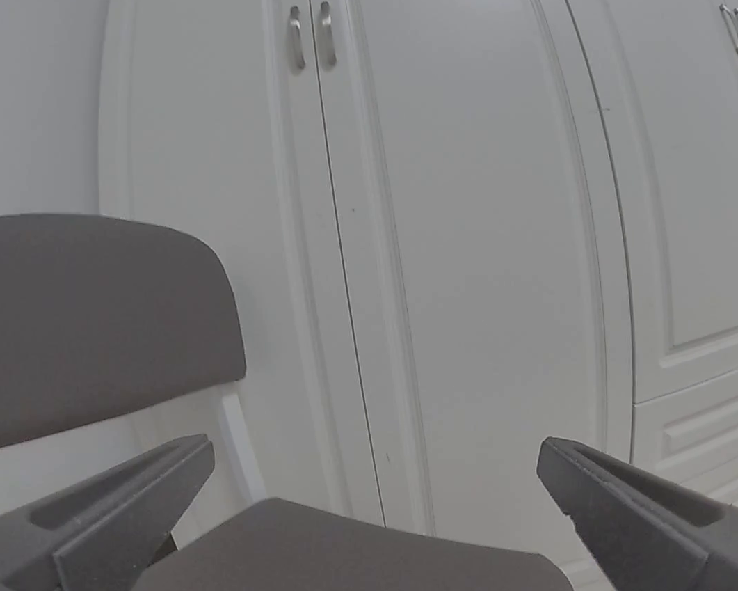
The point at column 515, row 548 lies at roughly 503mm from the camera.
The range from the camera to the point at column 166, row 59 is 469mm.
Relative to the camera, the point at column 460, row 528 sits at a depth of 506mm.
